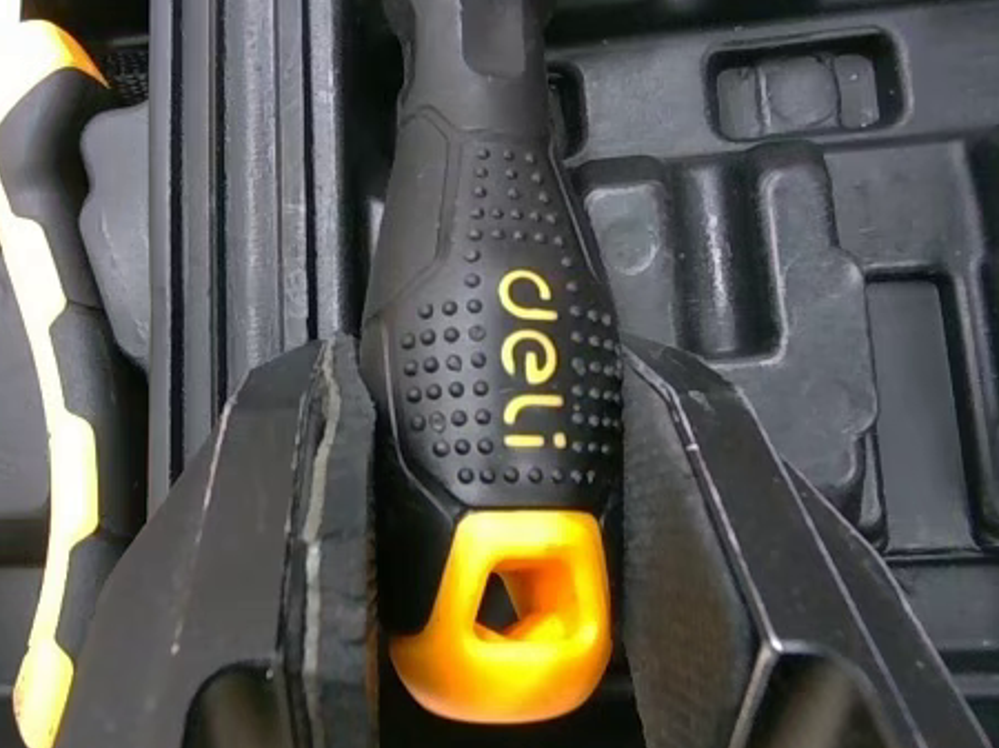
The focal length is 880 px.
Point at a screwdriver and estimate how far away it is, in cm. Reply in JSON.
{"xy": [491, 369], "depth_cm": 8.1}
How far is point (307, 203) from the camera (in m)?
0.11
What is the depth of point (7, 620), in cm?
11.7
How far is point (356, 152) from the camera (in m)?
0.11
